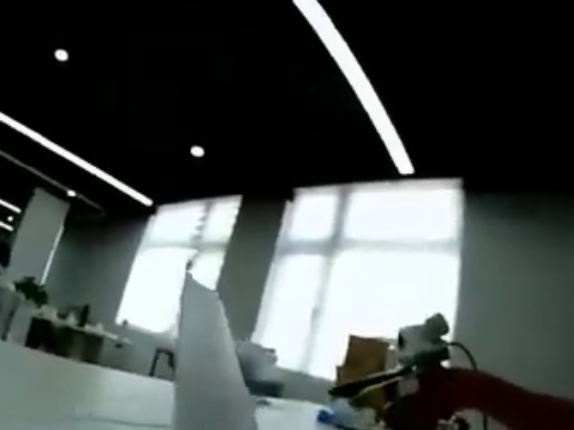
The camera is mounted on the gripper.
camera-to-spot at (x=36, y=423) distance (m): 0.33
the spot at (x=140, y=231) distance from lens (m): 5.11
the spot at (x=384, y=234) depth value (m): 3.07
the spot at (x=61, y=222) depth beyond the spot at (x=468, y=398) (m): 4.87
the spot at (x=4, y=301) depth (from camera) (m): 1.85
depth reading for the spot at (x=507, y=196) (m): 2.59
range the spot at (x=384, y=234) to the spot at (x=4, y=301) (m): 3.03
